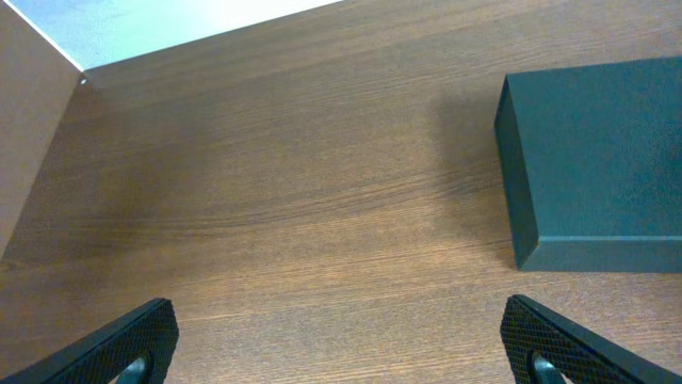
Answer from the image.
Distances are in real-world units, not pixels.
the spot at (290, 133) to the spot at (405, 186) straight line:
18.4 cm.
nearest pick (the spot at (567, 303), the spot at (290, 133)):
The spot at (567, 303).
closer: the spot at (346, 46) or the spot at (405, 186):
The spot at (405, 186).
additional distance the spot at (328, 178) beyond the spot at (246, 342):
7.6 cm.
